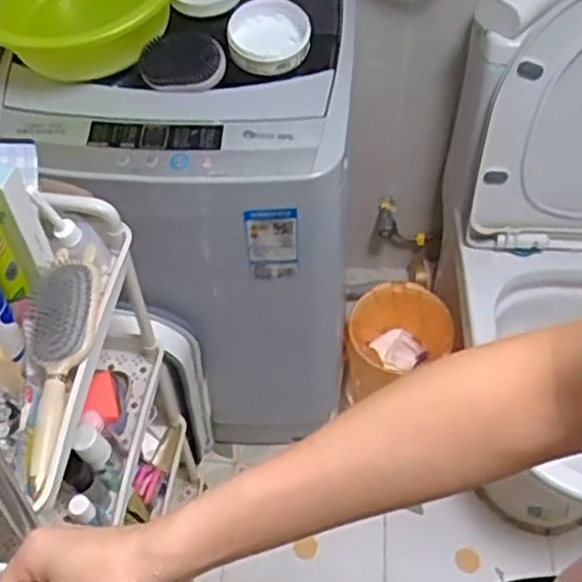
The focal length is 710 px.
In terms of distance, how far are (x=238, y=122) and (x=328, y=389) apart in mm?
631

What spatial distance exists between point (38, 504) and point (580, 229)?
37.34 inches

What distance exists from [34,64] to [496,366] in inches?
28.12

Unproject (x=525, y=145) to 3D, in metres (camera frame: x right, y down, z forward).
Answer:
(0.361, -0.225, 1.109)

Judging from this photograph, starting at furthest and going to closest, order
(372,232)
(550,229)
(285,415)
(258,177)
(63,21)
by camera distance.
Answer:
1. (372,232)
2. (285,415)
3. (550,229)
4. (63,21)
5. (258,177)

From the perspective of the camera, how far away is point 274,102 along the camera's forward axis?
0.86 m

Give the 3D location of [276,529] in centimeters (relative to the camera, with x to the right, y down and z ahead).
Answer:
(-0.8, 12.3, 37.5)

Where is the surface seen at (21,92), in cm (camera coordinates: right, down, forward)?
(-33.9, -25.0, 87.5)

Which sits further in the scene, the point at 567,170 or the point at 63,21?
the point at 567,170

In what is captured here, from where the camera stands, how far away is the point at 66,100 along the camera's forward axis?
2.855 ft

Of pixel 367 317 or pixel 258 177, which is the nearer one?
pixel 258 177

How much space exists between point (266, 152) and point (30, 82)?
317 mm

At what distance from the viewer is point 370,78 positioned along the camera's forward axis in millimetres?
1236

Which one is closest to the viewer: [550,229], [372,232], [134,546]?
[134,546]

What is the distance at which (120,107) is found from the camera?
2.855 feet

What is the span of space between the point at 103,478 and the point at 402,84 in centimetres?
82.7

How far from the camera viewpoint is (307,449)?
1.227 ft

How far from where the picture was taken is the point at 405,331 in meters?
1.46

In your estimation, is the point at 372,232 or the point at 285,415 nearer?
the point at 285,415

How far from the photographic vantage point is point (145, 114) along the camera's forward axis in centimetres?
86.8

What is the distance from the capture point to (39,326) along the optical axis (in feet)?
2.27

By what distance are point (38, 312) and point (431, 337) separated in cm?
94.9

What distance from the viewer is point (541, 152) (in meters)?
1.12
